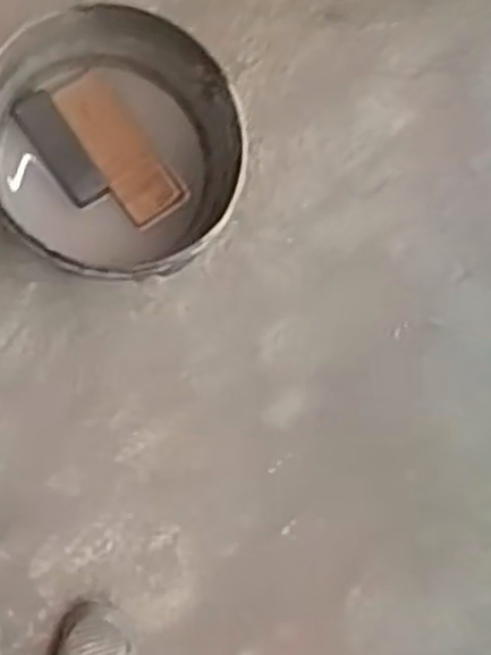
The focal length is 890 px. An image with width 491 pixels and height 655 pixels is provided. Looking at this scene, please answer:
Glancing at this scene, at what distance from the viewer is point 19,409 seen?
51.94 inches

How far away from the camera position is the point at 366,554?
1.42 m

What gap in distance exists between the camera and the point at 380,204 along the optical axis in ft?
4.48

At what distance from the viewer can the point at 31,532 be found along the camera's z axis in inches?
51.86

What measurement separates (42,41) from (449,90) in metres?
0.62

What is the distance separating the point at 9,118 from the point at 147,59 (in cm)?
21.4

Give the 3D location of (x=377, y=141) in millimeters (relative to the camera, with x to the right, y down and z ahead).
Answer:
(199, -282, 1356)

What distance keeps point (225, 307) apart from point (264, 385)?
0.454 feet

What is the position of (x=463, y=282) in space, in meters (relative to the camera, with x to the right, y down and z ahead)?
(0.323, -0.067, 1.332)

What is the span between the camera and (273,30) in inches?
52.68

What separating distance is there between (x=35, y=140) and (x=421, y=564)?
34.30 inches

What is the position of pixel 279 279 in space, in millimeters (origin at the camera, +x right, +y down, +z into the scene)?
(52, -73, 1367)

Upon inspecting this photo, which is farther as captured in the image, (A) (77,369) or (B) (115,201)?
(A) (77,369)

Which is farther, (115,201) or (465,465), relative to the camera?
(465,465)

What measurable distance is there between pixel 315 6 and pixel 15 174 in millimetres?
518

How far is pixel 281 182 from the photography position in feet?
4.45

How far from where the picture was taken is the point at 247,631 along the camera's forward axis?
4.541ft

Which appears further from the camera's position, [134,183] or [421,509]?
[421,509]

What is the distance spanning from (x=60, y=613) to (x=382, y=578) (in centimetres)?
50.6

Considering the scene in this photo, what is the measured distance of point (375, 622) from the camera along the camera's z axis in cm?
141.9

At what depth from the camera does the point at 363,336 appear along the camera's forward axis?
138.2 cm
